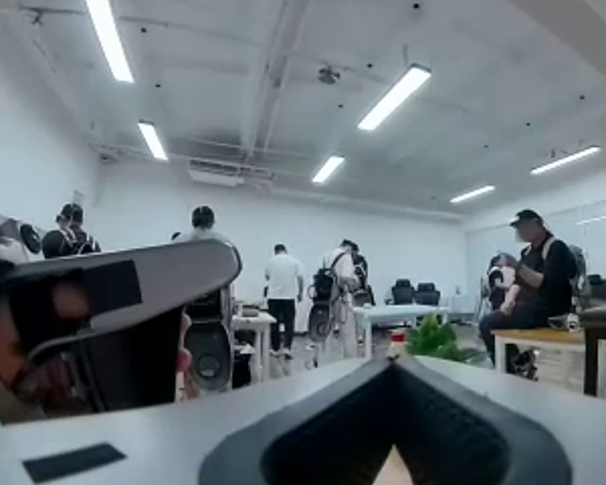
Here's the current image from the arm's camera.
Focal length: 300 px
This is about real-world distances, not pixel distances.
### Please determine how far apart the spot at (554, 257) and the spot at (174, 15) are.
about 3.96 m

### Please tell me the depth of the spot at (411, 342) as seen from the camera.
about 0.75 m

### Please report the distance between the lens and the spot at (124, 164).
about 5.72 m

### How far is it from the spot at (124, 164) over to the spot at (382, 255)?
about 5.42 m

